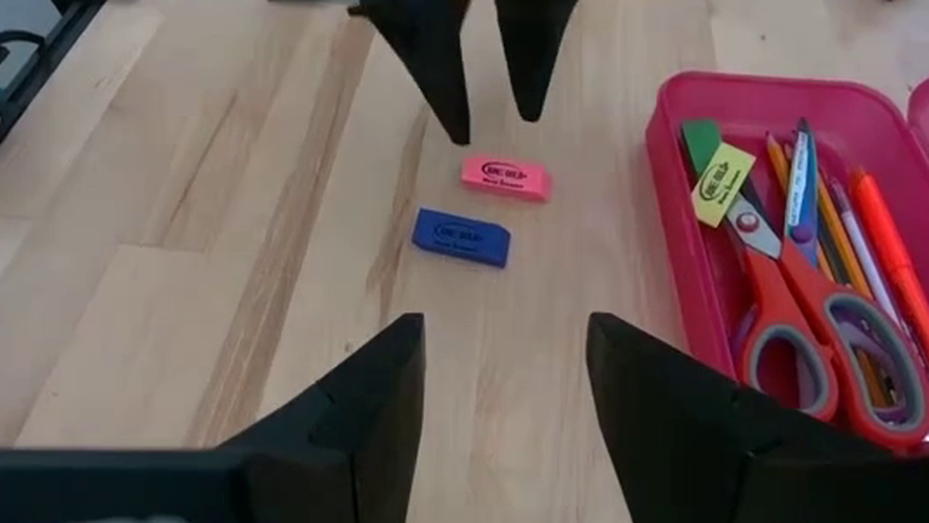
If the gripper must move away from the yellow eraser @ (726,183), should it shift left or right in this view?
left

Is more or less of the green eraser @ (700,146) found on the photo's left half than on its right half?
less

